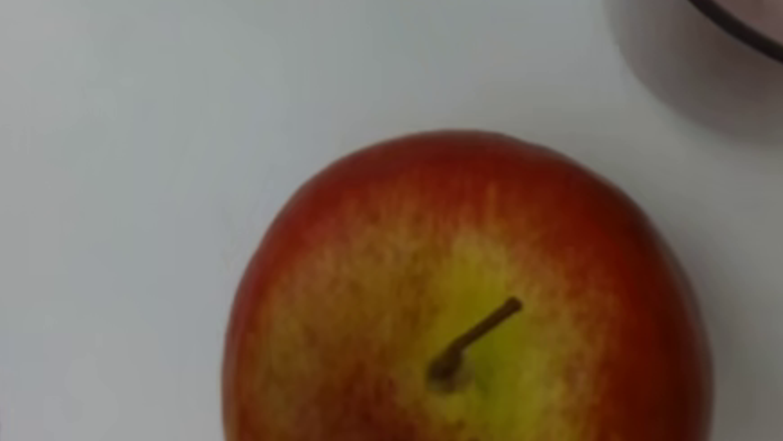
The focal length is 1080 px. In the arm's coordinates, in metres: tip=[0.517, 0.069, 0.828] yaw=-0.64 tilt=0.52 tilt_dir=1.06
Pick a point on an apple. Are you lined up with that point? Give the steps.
Apple: at (467, 324)
Spot straight below the gripper: (442, 319)
Offset right in the image ≈ 0.003 m
Offset up in the image ≈ -0.001 m
Image right, in the arm's axes = (cos(yaw), sin(yaw)) = (cos(-0.64), sin(-0.64)) = (0.802, -0.597)
Image up, in the arm's axes = (-sin(yaw), cos(yaw)) = (0.597, 0.802)
Move = offset right × image right + offset up × image up = 0.003 × (0.802, -0.597) + (-0.001) × (0.597, 0.802) = (0.002, -0.003) m
Target = tip + move = (0.517, 0.069) + (0.002, -0.003) = (0.519, 0.066) m
Distance to move = √(0.002² + (-0.003)²) = 0.004 m
Lined up (within 0.02 m)? 0.004 < 0.02, so yes
